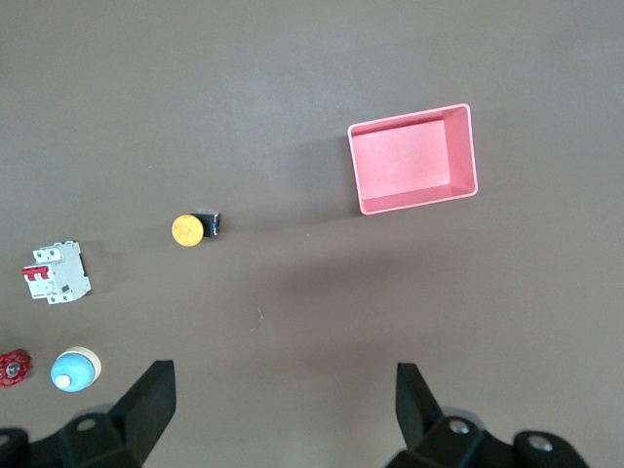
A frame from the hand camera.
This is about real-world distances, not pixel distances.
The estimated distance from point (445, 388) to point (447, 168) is 13.5 inches.
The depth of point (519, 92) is 19.6 inches.
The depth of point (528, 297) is 22.0 inches.
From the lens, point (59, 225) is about 21.1 inches away.
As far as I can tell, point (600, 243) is 21.3 inches from the camera.
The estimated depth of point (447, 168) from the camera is 20.3 inches.
